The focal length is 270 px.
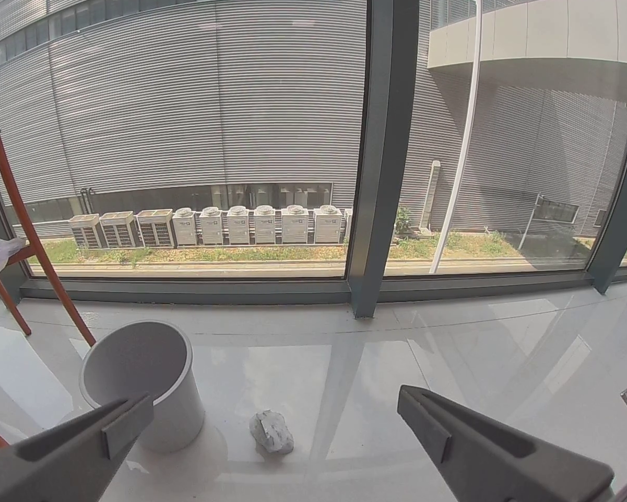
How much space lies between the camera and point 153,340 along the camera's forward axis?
1.691 feet

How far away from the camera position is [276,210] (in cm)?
87.3

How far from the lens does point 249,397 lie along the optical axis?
2.031 feet

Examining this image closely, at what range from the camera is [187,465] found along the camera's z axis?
444 mm

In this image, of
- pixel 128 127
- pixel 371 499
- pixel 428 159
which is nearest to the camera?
pixel 371 499

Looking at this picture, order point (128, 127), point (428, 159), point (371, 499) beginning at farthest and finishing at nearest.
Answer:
point (428, 159) > point (128, 127) > point (371, 499)

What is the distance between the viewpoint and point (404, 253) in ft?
3.319

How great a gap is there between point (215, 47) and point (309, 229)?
2.029 feet

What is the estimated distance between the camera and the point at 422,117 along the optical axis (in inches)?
30.17

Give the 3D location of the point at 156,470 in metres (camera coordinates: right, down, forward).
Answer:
(-0.323, 0.476, 0.417)

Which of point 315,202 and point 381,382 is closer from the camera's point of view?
point 381,382

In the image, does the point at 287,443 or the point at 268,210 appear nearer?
the point at 287,443

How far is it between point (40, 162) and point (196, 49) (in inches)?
27.10

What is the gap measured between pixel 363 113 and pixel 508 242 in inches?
32.66

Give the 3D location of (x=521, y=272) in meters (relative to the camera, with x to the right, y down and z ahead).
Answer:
(0.991, 0.091, 1.133)

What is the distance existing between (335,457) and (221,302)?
2.009 feet

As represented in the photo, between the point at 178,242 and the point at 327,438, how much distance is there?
77.0cm

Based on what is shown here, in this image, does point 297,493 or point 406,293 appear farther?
point 406,293

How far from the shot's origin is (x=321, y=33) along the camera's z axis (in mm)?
623

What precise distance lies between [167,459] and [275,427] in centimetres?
26.0

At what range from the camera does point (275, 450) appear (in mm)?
458

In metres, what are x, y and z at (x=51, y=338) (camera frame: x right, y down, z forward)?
(-0.904, 0.303, 0.653)

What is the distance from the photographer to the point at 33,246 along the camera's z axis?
45.0 cm
